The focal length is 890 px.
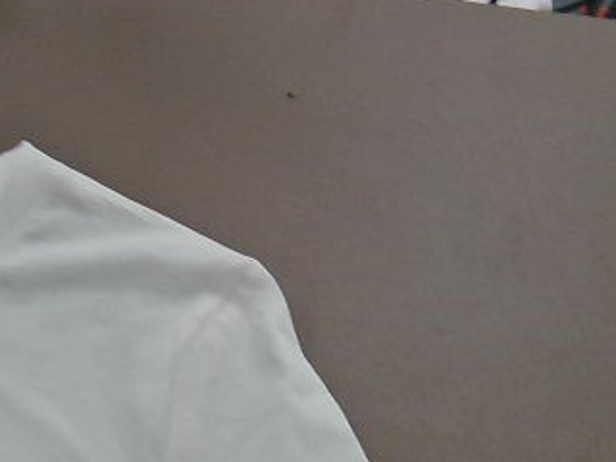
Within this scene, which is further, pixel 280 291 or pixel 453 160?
pixel 453 160

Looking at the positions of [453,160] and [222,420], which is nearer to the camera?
[222,420]

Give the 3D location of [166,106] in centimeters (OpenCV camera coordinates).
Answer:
(-7.4, -6.5, 46.7)

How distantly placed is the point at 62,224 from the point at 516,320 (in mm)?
220

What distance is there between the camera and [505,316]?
0.422 m

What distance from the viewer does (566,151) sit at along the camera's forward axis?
469 millimetres

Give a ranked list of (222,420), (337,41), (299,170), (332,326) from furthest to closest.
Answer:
1. (337,41)
2. (299,170)
3. (332,326)
4. (222,420)

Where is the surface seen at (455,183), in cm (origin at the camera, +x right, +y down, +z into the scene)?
(7.2, -2.3, 45.5)

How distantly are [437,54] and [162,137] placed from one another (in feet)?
0.502

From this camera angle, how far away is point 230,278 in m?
0.419

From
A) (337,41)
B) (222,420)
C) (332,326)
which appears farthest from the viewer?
(337,41)

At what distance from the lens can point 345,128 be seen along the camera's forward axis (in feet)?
1.534

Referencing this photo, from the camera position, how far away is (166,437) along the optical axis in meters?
0.380

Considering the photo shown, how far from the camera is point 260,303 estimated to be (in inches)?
16.28

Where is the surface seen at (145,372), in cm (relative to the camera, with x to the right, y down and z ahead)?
(-7.3, 6.4, 39.5)

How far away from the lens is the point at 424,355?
409 mm

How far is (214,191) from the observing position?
44.5 cm

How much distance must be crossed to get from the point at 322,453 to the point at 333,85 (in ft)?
0.648

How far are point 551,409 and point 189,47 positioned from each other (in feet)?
0.855

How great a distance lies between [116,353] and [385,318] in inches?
4.94

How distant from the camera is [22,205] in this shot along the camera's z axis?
1.415ft

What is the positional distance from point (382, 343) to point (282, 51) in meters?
0.174
